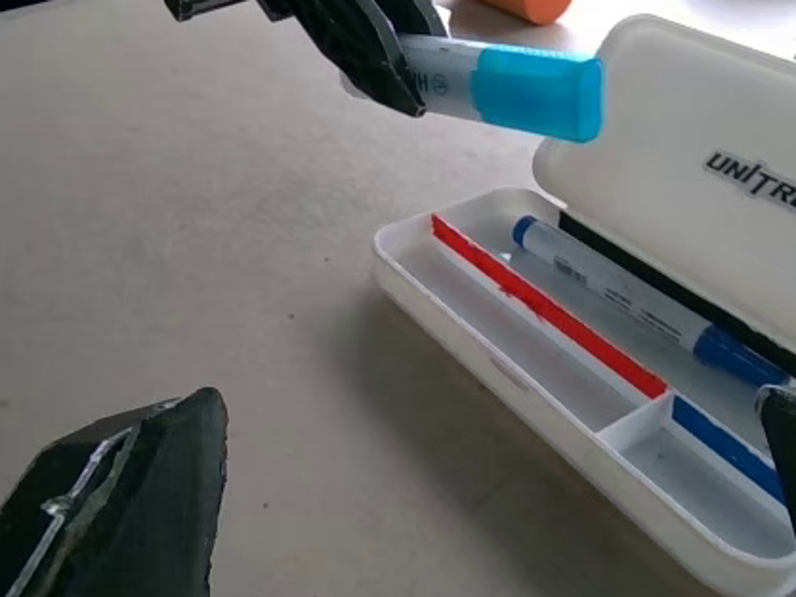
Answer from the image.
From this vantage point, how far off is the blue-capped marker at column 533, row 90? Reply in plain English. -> Seen from the camera, the blue-capped marker at column 533, row 90 lies at a depth of 24.8 cm.
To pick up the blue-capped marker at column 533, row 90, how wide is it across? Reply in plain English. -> The blue-capped marker at column 533, row 90 is roughly 2.6 cm across.
